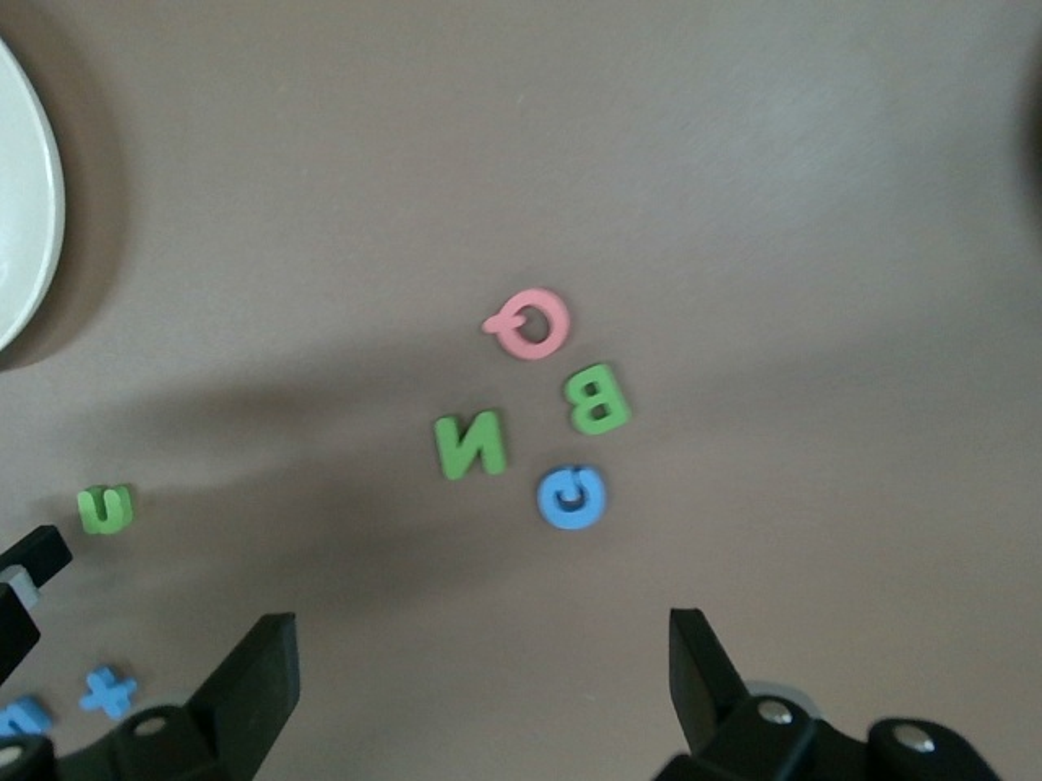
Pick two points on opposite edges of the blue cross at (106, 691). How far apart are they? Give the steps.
Actual size ~ 2.3 cm
Edge pixels: (88, 686), (128, 699)
Size in the image = sqrt((128 - 88)**2 + (699 - 686)**2) = 42 px
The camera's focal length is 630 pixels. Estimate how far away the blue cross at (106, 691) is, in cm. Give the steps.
Distance from the camera = focal length * actual size / size in the image = 630 * 2.3 / 42 = 34.5 cm
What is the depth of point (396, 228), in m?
0.297
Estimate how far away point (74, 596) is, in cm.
34.6
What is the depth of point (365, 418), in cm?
31.6
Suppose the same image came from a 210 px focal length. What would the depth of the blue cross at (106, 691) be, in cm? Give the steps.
Distance from the camera = focal length * actual size / size in the image = 210 * 2.3 / 42 = 11.5 cm
